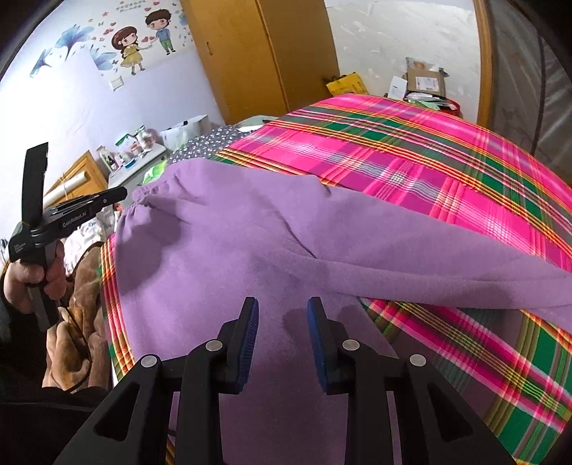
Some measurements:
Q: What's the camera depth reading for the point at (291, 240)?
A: 188 mm
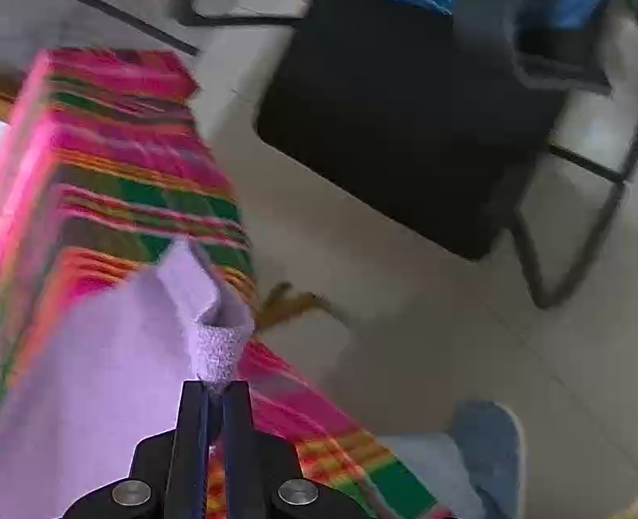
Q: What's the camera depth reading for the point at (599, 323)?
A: 710 mm
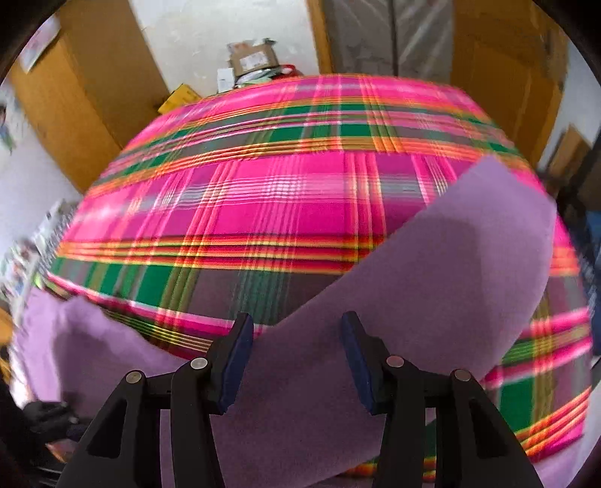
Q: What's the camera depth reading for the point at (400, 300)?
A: 121 mm
